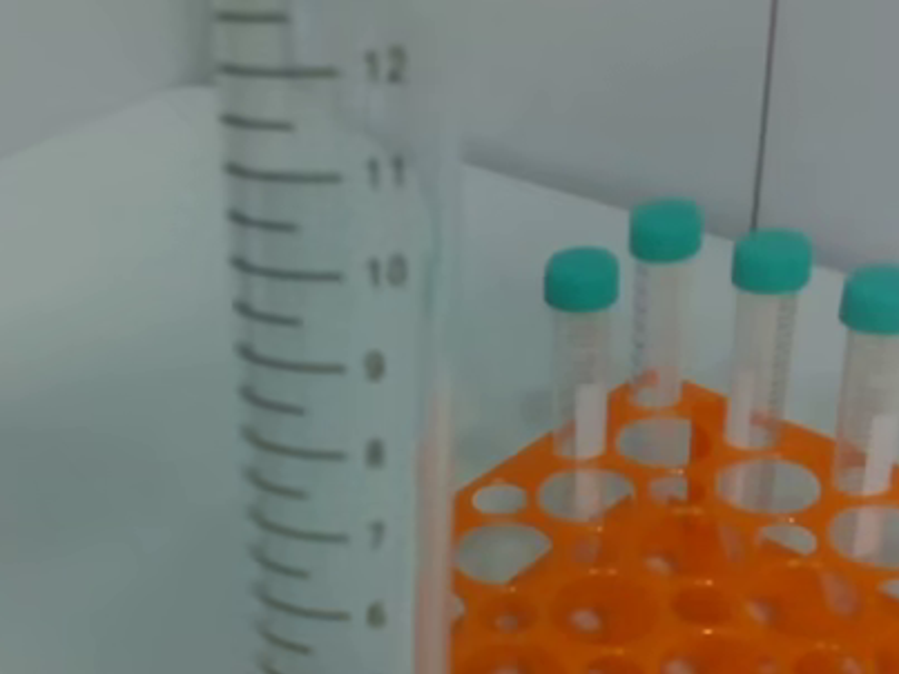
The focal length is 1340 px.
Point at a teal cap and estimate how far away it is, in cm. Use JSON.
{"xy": [886, 297], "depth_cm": 34.4}
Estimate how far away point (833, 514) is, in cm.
37.7
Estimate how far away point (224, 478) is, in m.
0.52
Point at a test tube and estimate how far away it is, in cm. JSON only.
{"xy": [668, 226], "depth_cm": 39.0}
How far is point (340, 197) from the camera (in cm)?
9.1
